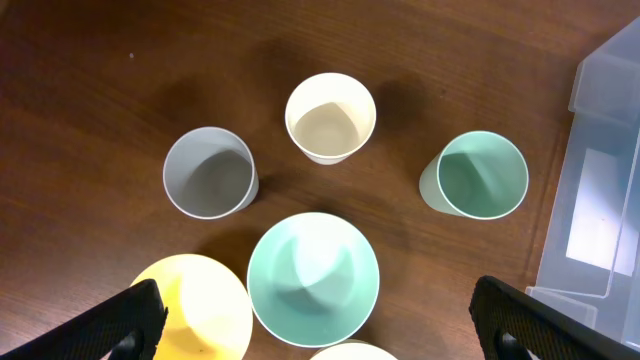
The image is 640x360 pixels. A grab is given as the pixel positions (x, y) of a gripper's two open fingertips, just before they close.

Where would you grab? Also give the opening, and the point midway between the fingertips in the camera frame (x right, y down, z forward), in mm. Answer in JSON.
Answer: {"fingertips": [[449, 135], [486, 226]], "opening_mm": 90, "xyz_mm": [136, -1, 300]}

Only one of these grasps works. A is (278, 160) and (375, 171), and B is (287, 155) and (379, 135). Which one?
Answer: B

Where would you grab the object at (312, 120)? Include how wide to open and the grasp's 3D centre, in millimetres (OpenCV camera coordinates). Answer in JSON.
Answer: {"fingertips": [[282, 119], [377, 127]], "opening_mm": 90, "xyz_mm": [8, -54, 306]}

